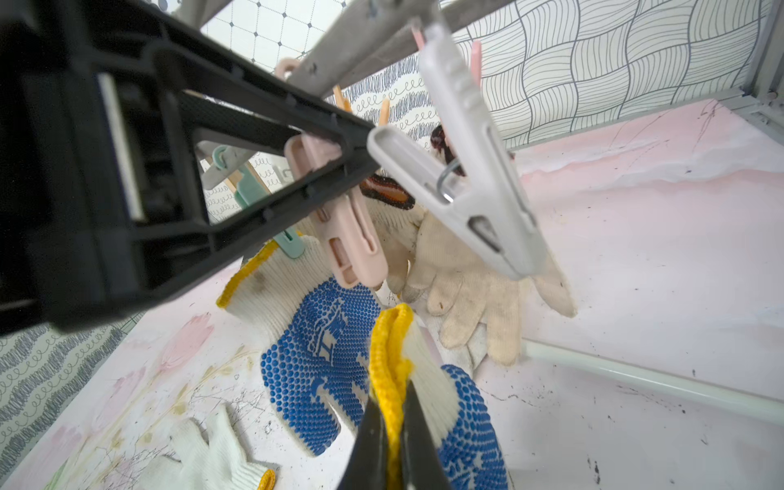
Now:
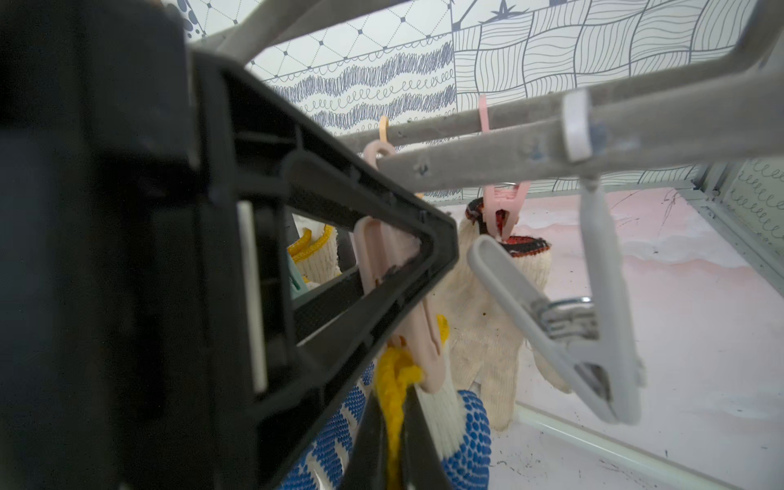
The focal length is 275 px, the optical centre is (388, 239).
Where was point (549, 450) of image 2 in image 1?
[562, 380]
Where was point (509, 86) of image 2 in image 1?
[504, 25]
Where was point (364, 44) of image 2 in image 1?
hidden
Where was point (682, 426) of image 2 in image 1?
[713, 344]
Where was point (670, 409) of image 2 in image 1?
[699, 329]
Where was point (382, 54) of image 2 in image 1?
hidden
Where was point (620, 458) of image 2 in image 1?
[639, 381]
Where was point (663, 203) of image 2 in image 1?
[700, 118]
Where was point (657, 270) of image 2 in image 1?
[689, 190]
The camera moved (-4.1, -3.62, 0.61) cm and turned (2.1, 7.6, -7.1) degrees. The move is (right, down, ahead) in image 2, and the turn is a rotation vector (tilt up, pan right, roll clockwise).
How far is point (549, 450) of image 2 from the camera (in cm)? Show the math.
Same point in image 1: (562, 380)
Lens distortion: small, but non-square pixels can throw off triangulation
Depth by eye ≈ 24.6 cm
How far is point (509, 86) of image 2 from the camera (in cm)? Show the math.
Same point in image 1: (504, 25)
Lens distortion: small, but non-square pixels can throw off triangulation
Depth by eye ≈ 43.2 cm
